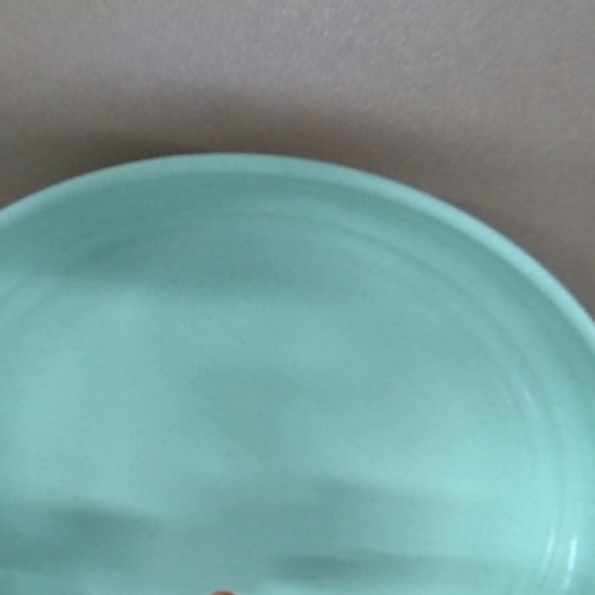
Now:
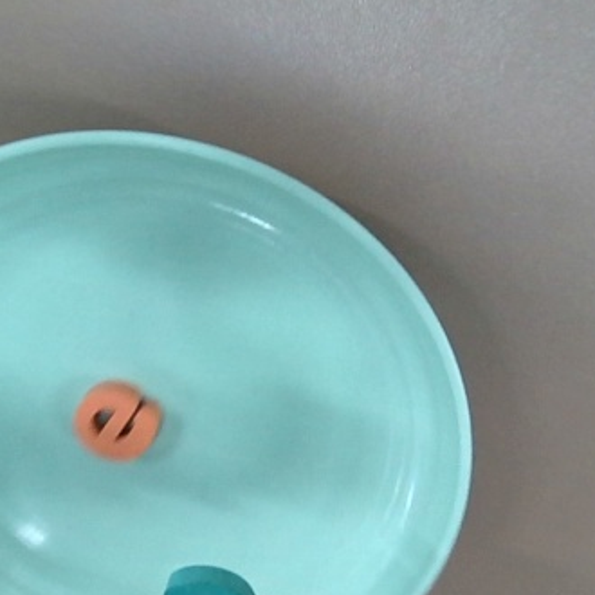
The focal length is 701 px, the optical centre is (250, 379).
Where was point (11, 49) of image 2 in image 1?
out of view
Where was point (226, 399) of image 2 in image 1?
[323, 461]
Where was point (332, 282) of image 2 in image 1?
[434, 296]
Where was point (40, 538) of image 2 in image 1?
out of view
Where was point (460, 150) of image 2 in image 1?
[569, 102]
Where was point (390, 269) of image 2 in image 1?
[516, 266]
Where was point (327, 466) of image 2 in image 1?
[459, 520]
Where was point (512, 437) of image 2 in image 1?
out of view
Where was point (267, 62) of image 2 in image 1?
[309, 41]
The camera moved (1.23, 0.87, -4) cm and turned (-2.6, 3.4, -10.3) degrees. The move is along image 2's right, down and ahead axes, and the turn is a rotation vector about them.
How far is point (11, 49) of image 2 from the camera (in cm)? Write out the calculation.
In image 1: out of view, so can't triangulate
Depth: about 18.5 cm
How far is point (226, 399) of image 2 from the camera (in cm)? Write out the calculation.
In image 1: (323, 461)
Lens distortion: small
With the camera's turn undone = (323, 461) rotated by (2.6, -3.4, 10.3) degrees = (268, 437)
Shift in x = 268 - 226 = 42 px
Pixels from centre = 268 - 250 = 18 px
Depth = (focal length * move right - pixels from centre * move ahead) / shift = (701 * 1.23 - 18 * (-4)) / 42 = (862.23 - (-72)) / 42 = 934.23 / 42 = 22.2 cm
